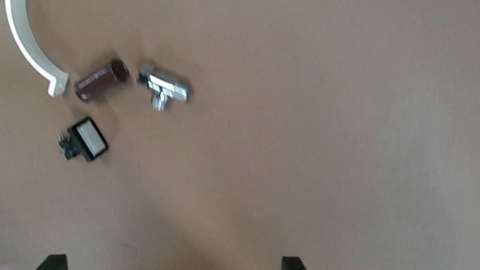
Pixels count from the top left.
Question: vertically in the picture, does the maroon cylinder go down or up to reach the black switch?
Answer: Down

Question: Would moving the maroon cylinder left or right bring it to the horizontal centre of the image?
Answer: Right

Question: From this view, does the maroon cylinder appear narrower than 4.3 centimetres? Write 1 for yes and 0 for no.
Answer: 1

